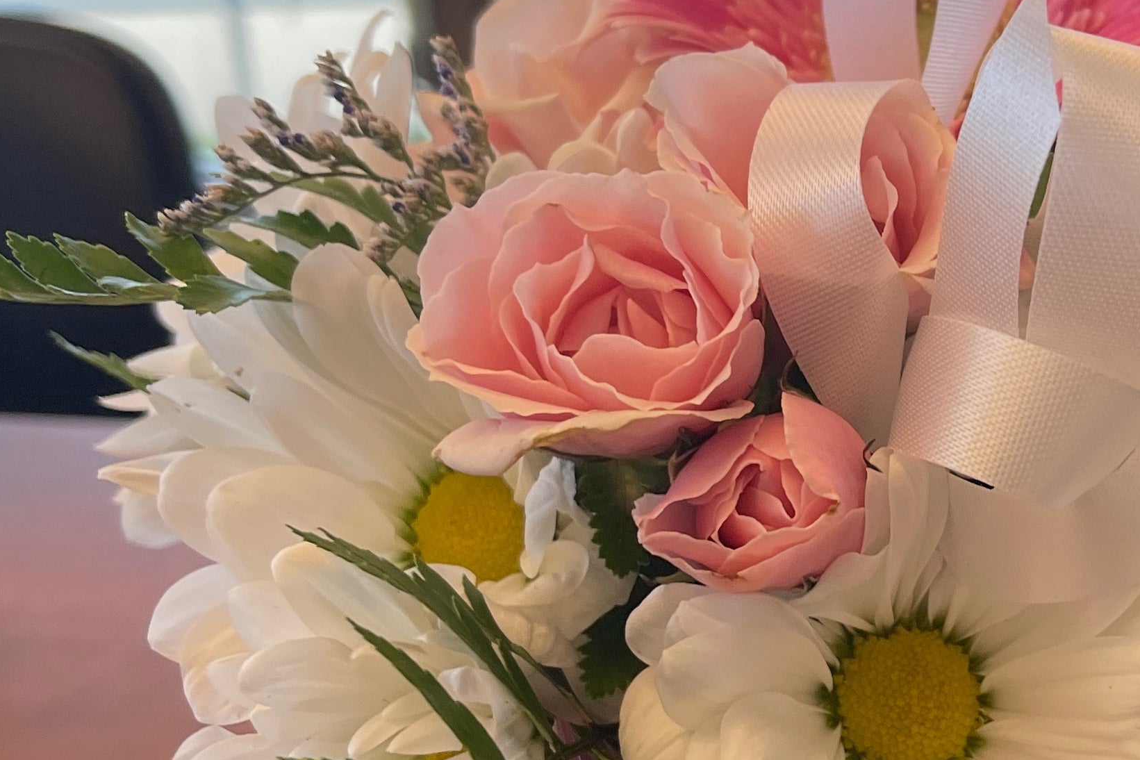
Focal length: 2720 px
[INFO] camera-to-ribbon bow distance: 0.352 metres
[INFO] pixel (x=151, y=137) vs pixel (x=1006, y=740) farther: pixel (x=151, y=137)
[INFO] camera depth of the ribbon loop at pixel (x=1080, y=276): 0.356 metres
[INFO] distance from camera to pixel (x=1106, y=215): 0.354 metres
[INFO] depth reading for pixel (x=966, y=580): 0.382 metres
